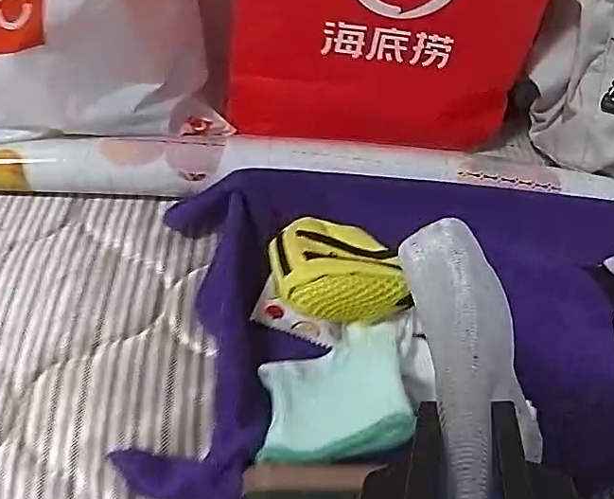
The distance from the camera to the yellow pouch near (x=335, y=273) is 25.3 cm.
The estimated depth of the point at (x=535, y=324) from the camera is 34.3 cm.
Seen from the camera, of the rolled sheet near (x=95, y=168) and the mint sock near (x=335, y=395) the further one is the rolled sheet.
